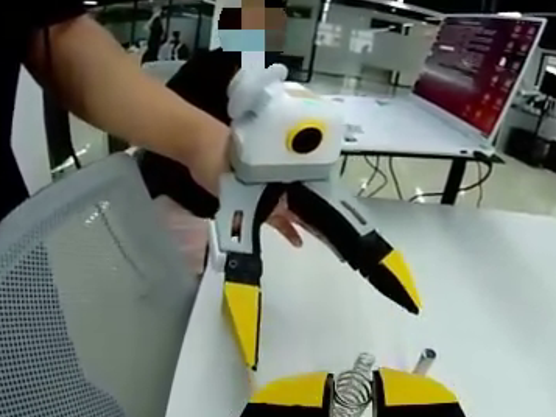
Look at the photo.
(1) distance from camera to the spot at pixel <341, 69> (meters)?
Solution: Around 5.255 meters.
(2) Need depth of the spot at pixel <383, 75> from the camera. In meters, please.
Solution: Close to 5.122 meters.
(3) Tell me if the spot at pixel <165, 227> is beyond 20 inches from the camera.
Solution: Nope
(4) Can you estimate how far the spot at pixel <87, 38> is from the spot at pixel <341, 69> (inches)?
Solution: Close to 220.5 inches.
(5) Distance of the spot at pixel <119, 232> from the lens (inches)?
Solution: Roughly 11.1 inches from the viewpoint.
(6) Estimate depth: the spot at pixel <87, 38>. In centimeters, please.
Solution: The depth is 26.4 centimeters.
